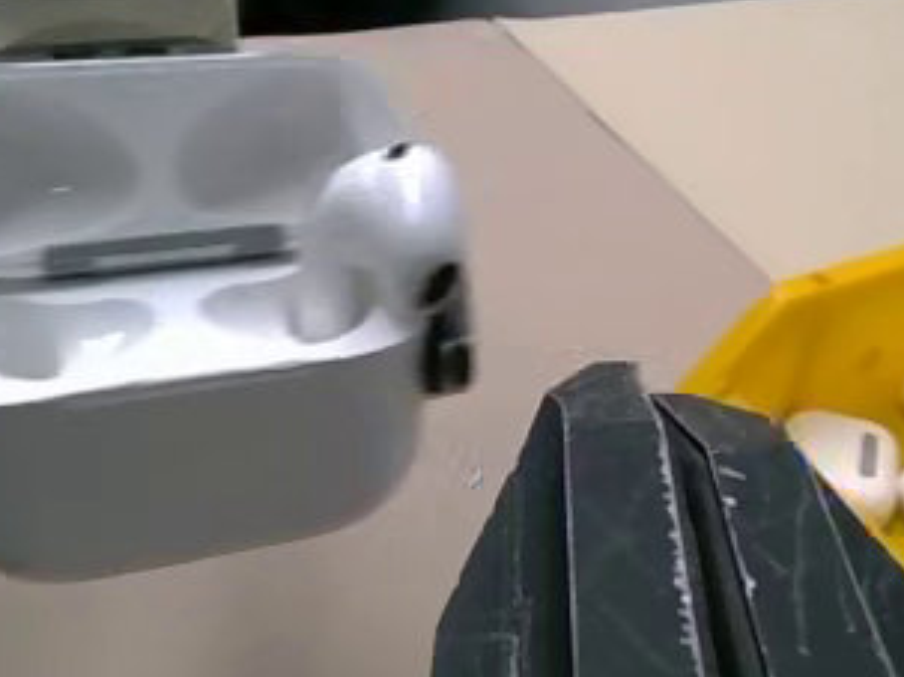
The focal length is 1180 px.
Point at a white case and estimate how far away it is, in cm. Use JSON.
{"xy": [111, 419], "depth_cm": 11.1}
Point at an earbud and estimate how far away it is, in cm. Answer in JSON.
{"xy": [383, 228], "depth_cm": 11.6}
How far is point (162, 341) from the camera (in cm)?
11.7
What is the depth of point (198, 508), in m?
0.122
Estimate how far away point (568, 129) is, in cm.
62.8
